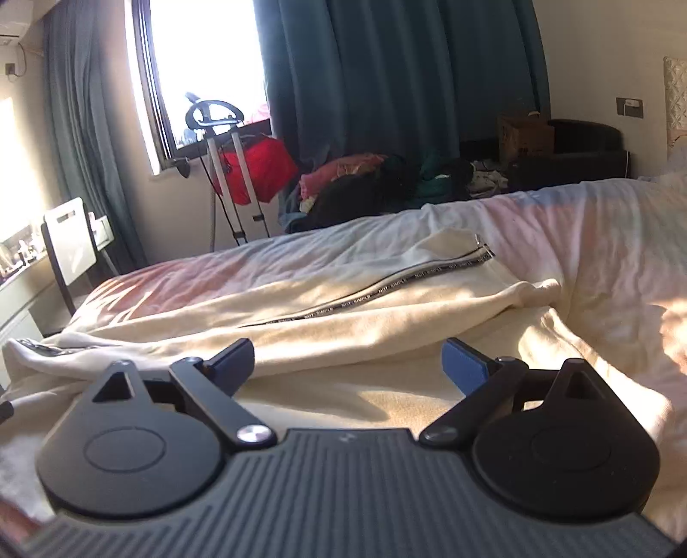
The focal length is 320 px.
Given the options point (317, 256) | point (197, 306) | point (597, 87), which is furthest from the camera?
point (597, 87)

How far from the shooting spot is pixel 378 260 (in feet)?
1.673

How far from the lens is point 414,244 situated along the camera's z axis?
55.7 cm

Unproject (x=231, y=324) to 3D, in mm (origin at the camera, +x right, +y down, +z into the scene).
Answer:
(-179, 88, 457)

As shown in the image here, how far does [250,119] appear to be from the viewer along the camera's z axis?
1.637 m

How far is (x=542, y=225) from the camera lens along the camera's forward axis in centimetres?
50.8

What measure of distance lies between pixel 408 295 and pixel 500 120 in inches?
57.59

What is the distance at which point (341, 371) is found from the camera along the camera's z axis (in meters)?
0.323

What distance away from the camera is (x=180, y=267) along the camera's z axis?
2.126 ft

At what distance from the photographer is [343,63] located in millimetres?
1373

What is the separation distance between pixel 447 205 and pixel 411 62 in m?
1.143

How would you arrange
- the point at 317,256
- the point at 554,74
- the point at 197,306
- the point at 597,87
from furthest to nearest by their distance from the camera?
the point at 554,74
the point at 597,87
the point at 317,256
the point at 197,306

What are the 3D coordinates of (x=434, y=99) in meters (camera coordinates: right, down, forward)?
(0.441, -0.869, 1.466)

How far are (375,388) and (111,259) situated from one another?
1.975m

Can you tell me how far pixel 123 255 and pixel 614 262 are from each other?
2.254 m

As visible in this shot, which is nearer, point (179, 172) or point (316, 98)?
point (316, 98)

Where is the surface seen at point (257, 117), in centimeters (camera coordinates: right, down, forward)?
(-52.5, -84.5, 163.2)

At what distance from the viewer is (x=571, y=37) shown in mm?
1033

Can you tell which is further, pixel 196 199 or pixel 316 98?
pixel 196 199

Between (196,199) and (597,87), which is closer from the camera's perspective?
(597,87)

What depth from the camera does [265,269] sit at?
592mm

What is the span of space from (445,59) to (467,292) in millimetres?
1507

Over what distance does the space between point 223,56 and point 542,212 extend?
71.95 inches
